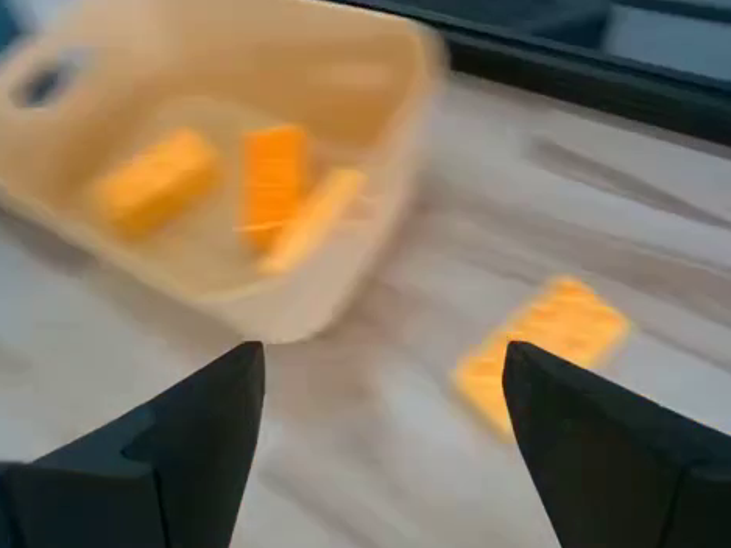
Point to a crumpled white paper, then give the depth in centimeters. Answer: I can't spot any crumpled white paper.
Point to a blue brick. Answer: I don't see a blue brick.
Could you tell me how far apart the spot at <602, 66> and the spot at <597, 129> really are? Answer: around 3.6 cm
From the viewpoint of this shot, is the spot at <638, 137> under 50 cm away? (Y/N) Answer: Y
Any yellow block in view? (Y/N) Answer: Y
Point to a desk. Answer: <706, 276>
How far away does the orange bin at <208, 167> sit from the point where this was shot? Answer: around 27.9 cm
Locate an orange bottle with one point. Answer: There isn't an orange bottle in this view.
